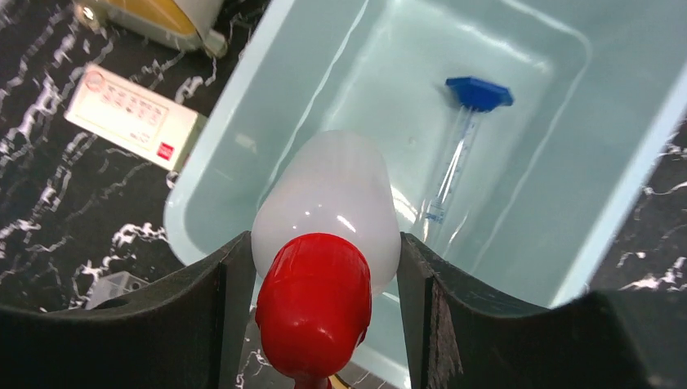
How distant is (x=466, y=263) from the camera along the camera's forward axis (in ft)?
0.896

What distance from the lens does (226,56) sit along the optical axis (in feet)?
1.114

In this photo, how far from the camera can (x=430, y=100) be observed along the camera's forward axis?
1.049ft

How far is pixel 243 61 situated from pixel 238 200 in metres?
0.100

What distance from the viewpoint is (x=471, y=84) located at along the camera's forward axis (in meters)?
0.273

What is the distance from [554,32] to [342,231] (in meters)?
0.276

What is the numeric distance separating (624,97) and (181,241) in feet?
0.884

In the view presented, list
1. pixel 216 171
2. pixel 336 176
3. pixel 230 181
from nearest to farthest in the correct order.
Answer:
pixel 336 176 < pixel 216 171 < pixel 230 181

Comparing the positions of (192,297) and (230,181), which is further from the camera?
(230,181)

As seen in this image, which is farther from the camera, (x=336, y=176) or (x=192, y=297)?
(x=336, y=176)

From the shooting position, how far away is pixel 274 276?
0.101 meters

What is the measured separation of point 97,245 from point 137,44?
20.1 cm

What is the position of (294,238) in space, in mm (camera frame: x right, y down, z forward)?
(-16, 15, 118)

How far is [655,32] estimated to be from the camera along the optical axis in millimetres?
208

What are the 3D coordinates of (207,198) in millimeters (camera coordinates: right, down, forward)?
(-82, 3, 213)

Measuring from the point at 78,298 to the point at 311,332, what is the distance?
1.219 ft

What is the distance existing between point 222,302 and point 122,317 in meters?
0.041

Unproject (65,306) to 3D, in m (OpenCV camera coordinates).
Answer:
(-0.276, 0.112, 0.349)

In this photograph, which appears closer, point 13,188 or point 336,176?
point 336,176

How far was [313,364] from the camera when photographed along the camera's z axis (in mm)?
87

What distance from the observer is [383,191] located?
14.4 centimetres

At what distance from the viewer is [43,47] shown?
0.353 m

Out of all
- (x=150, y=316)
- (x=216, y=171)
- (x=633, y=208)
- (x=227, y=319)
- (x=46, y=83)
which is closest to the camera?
(x=150, y=316)
